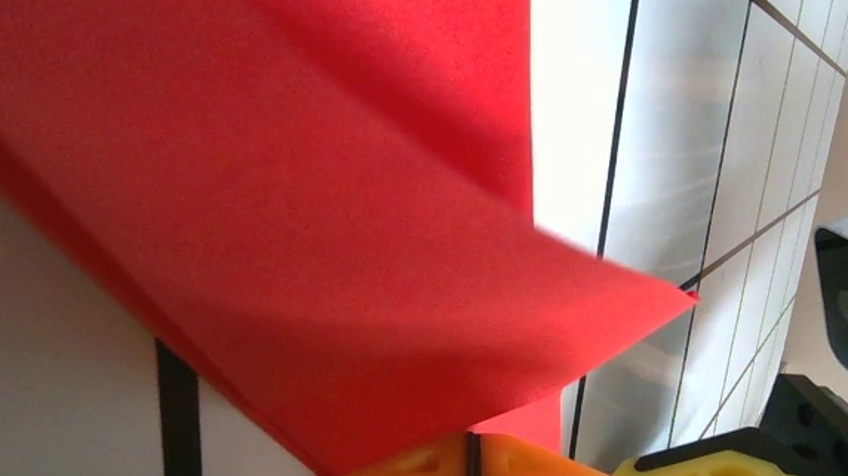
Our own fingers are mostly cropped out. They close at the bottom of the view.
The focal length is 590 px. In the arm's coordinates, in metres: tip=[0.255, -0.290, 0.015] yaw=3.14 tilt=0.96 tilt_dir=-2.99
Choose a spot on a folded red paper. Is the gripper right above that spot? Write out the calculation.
Folded red paper: at (261, 154)
Where the gripper would land: (439, 443)
Offset right in the picture: about -0.029 m
Offset up in the picture: about 0.053 m
Picture right, in the arm's axes = (cos(yaw), sin(yaw)) = (cos(3.14), sin(3.14)) = (-1.000, 0.002)
Picture up, in the arm's axes = (-sin(yaw), cos(yaw)) = (-0.002, -1.000)
Move = offset right * picture right + offset up * picture up = -0.029 * (-1.000, 0.002) + 0.053 * (-0.002, -1.000) = (0.029, -0.053) m
Goal = tip + move = (0.255, -0.290) + (0.029, -0.053) = (0.284, -0.343) m
Distance to move = sqrt(0.029^2 + (-0.053)^2) = 0.060 m
Lined up (within 0.02 m)? 0.060 >= 0.02, so no
